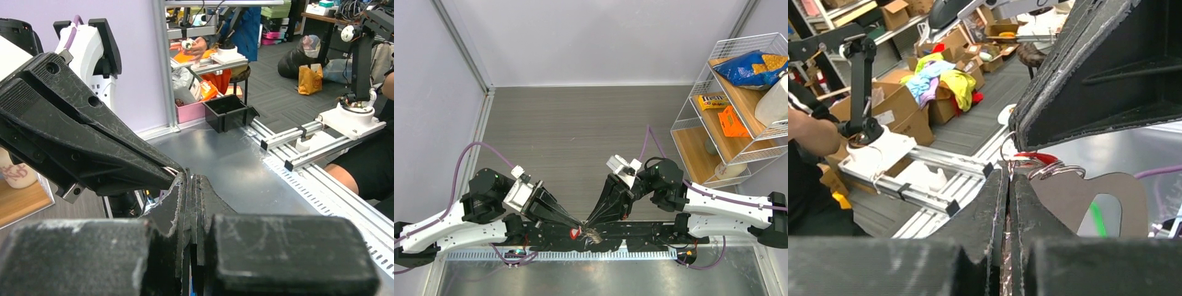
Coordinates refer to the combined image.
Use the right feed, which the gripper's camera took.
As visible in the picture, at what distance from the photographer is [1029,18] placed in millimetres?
1324

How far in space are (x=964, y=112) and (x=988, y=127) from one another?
390 millimetres

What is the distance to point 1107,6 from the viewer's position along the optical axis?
0.14 meters

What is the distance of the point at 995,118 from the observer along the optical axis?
2.58m

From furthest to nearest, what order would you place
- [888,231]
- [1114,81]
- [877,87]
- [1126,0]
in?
1. [877,87]
2. [888,231]
3. [1114,81]
4. [1126,0]

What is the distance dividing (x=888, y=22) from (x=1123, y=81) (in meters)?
3.81

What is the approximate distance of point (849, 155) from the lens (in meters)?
0.91

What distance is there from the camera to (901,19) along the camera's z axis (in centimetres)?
368.8

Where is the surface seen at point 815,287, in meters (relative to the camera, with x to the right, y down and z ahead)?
(-0.015, 0.012, 0.033)

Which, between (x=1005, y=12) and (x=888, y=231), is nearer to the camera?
(x=1005, y=12)

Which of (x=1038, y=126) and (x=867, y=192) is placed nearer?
(x=1038, y=126)

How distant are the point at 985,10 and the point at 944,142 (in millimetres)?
1872

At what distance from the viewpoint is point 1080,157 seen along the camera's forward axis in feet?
2.37

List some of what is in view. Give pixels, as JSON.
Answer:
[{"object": "flat grey tag", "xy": [1124, 192]}]

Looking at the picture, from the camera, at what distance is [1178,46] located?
0.486ft

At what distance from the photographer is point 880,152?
2.894 ft

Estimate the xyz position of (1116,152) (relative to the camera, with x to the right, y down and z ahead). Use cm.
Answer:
(26.2, 1.0, 69.8)

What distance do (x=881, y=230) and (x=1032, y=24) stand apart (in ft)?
4.43
